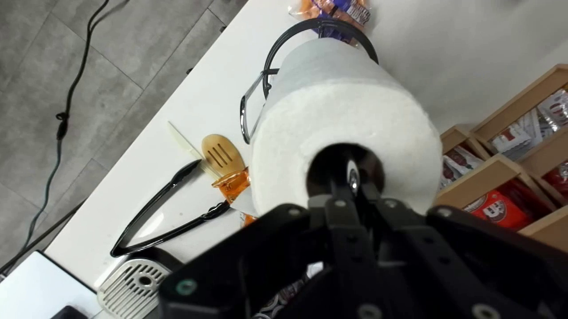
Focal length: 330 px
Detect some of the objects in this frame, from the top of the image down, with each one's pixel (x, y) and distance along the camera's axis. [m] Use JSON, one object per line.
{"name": "white paper towel roll", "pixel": [326, 92], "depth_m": 0.154}
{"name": "wooden slotted spoon", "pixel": [218, 151], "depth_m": 0.591}
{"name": "wooden organizer", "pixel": [553, 151], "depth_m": 0.410}
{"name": "orange plastic wrapper", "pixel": [230, 185], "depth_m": 0.544}
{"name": "red snack package", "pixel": [495, 207], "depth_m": 0.419}

